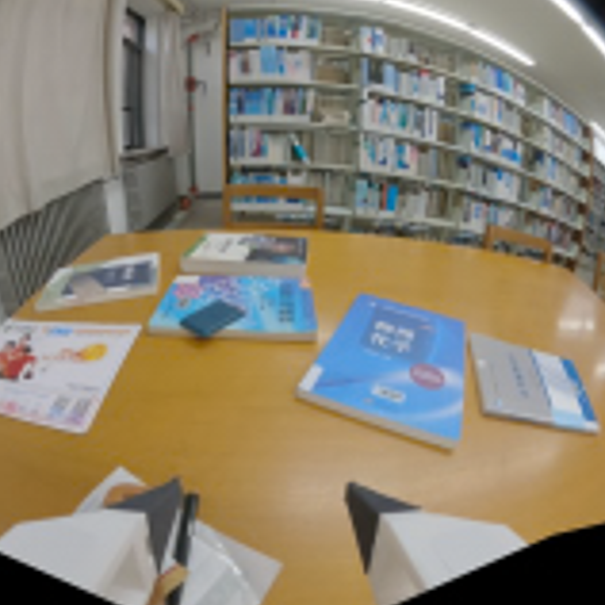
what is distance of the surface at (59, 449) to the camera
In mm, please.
268 mm
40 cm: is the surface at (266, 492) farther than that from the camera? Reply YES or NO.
NO
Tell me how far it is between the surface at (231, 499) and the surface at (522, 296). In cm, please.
82.7 cm
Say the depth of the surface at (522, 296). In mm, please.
738 mm
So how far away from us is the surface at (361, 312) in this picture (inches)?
21.9 in
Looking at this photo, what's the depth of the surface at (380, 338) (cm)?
49.1 cm
